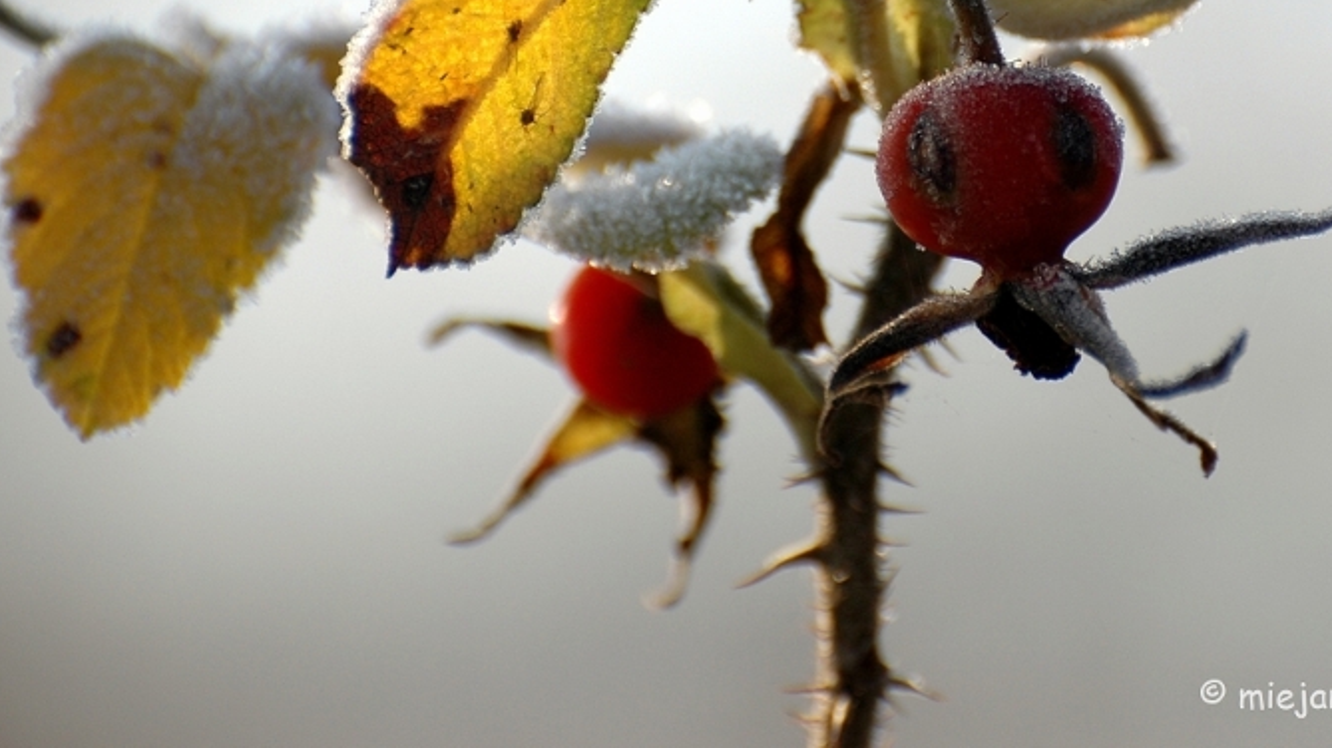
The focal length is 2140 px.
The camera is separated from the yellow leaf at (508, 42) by 18.5 centimeters.
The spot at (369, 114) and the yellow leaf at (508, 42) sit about 1.4 centimeters from each other.
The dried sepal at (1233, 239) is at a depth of 17.2 centimeters.
